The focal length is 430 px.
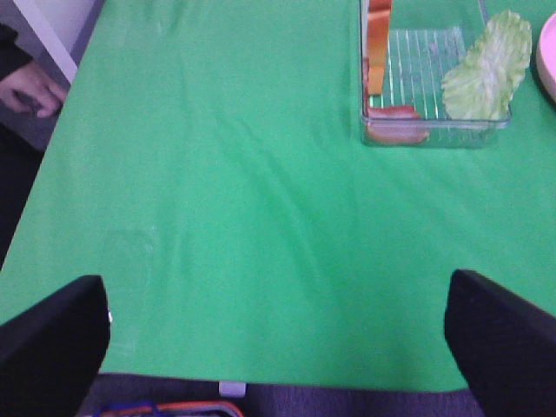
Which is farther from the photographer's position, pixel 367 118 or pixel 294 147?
pixel 294 147

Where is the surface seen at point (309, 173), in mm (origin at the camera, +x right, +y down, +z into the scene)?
(33, -16, 425)

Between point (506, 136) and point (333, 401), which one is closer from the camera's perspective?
point (333, 401)

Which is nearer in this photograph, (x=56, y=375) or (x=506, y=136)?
(x=56, y=375)

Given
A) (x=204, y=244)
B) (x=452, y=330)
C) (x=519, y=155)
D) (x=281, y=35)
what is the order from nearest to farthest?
(x=452, y=330) → (x=204, y=244) → (x=519, y=155) → (x=281, y=35)

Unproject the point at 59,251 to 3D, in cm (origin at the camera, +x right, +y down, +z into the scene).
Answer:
(-20.0, 5.7, 40.0)

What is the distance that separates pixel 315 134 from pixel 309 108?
0.04 metres

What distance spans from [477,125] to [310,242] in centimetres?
18.6

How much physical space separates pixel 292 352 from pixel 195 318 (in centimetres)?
8.6

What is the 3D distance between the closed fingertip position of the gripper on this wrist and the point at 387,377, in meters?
0.26

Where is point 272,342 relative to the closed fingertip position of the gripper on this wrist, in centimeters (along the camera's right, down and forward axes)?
(-0.3, 9.3, 23.0)

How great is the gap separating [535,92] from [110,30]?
501mm

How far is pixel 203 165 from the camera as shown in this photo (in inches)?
17.20

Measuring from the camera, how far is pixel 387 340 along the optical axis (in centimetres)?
34.7

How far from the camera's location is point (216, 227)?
15.83 inches

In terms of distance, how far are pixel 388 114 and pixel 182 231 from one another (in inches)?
9.47

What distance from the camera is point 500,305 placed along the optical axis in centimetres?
9.6

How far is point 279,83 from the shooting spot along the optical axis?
1.594 ft

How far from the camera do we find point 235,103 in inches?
18.69

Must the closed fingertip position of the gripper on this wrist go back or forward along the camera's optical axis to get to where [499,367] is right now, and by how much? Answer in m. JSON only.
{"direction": "back", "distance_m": 0.023}

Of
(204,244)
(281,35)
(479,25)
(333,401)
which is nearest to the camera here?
(333,401)

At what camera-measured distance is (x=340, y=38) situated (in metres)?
0.52

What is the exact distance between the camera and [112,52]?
0.53 meters

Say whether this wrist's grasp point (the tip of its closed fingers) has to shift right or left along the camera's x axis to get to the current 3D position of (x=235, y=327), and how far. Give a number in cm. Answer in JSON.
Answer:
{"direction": "left", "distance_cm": 3.4}

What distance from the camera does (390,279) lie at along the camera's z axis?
37.0cm

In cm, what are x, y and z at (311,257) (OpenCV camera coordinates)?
(3.1, 6.1, 38.2)

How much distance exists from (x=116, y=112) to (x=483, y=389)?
457 mm
